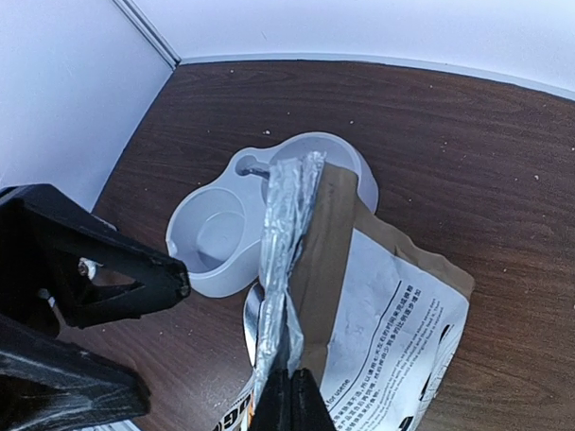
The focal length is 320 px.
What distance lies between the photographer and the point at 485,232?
0.336 meters

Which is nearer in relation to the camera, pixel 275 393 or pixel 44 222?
pixel 275 393

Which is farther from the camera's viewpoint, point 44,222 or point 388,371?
point 388,371

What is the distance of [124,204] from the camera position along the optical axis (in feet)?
1.903

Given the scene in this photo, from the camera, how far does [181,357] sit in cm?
41.3

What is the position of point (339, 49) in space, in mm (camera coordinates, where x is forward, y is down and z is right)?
(529, -303, 96)

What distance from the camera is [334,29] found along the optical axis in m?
0.494

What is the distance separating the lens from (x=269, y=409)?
0.225ft

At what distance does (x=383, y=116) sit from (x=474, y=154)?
0.145 meters

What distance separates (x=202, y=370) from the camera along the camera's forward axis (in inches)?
15.56

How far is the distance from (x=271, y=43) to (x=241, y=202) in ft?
1.216

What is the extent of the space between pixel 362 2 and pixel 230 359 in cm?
55.8

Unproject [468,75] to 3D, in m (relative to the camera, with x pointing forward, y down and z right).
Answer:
(0.424, -0.224, 0.291)

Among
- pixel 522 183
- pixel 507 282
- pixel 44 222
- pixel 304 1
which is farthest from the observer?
pixel 304 1

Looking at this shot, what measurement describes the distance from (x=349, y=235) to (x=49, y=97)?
0.700m

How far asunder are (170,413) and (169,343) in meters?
0.107

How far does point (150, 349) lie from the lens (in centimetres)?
43.6

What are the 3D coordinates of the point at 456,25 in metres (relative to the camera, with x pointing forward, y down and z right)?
(0.377, -0.285, 0.254)

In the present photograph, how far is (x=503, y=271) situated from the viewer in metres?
0.312

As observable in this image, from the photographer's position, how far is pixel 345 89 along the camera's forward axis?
1.624ft

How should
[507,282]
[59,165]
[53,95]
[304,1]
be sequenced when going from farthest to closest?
[59,165] → [53,95] → [304,1] → [507,282]

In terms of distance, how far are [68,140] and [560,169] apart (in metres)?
0.889

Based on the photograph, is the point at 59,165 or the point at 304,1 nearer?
the point at 304,1
